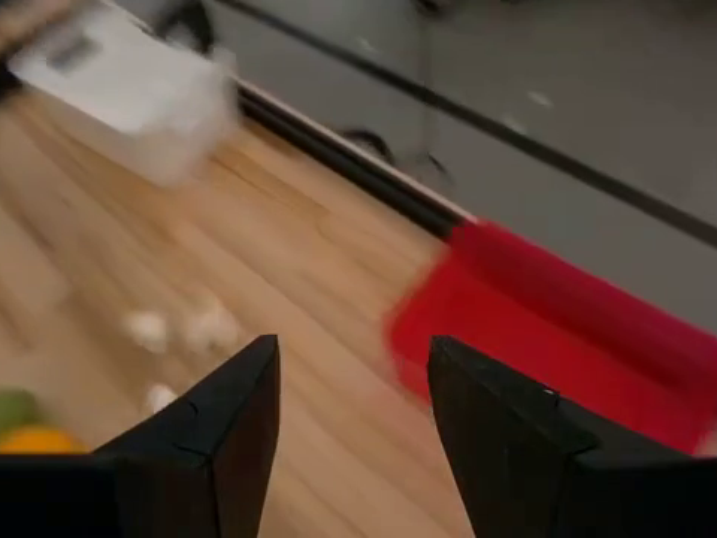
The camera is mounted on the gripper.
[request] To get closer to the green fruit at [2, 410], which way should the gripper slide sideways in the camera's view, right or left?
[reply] left
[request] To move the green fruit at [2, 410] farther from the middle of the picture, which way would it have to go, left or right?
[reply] left
